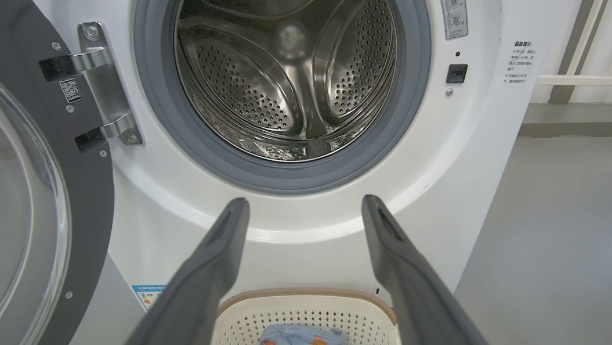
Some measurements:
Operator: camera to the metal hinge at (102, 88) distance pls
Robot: 297 millimeters.
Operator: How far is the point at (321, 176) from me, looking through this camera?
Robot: 407 millimeters.
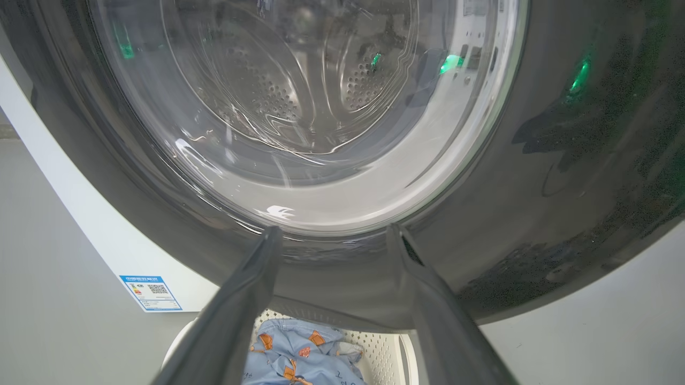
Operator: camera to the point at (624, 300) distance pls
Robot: 574 millimeters.
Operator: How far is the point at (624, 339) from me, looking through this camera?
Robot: 500 millimeters.
